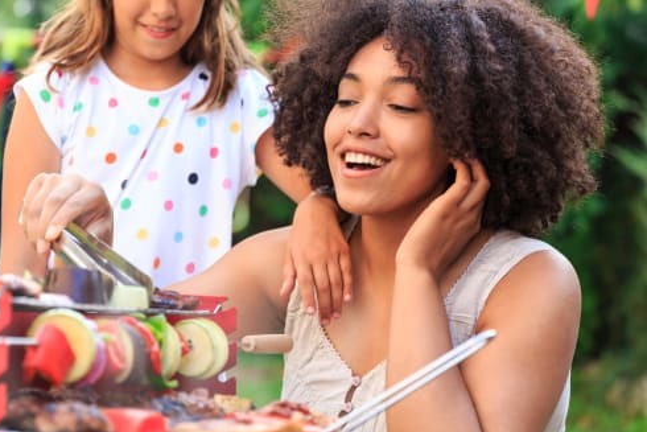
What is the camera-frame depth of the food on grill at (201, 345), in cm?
185.9
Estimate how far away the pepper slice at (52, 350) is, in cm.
153.6
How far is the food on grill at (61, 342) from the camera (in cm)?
155.5
